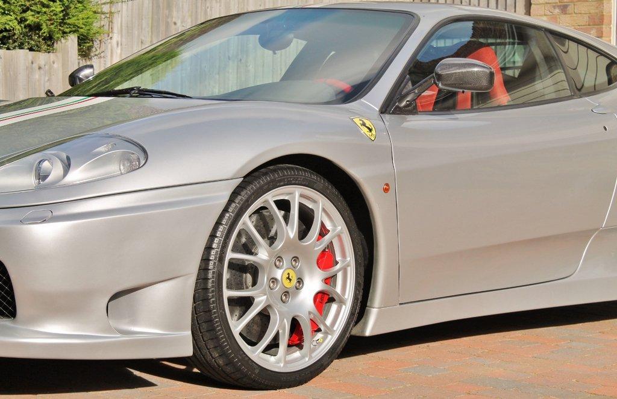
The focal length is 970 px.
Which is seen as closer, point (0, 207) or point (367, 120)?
point (0, 207)

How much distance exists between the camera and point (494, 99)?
4.39m

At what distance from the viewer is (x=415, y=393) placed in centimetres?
348

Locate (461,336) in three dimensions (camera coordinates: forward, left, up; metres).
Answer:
(4.56, -0.72, -0.64)

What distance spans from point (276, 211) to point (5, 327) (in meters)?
1.00

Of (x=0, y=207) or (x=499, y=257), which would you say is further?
(x=499, y=257)

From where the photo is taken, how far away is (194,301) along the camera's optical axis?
3252mm

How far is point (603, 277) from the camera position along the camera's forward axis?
4.69 m

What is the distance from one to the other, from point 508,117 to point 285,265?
140 cm

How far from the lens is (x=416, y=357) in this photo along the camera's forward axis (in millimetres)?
4082

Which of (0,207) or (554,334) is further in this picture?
(554,334)

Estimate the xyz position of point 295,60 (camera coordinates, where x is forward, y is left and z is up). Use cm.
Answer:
(430, 6, 61)

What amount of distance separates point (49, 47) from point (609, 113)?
674 cm

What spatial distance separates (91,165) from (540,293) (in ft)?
7.38

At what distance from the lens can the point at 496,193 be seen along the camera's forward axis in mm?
4094

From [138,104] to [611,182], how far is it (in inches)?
88.3

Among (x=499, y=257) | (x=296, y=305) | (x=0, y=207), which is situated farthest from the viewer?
(x=499, y=257)

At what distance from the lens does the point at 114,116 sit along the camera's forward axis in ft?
11.8

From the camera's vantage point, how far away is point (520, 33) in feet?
15.4

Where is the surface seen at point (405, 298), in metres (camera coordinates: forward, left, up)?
(3.90, -0.39, -0.40)

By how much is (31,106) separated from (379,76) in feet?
4.85

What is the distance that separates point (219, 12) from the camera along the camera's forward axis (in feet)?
38.5

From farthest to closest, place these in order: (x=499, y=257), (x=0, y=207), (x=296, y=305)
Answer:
(x=499, y=257), (x=296, y=305), (x=0, y=207)
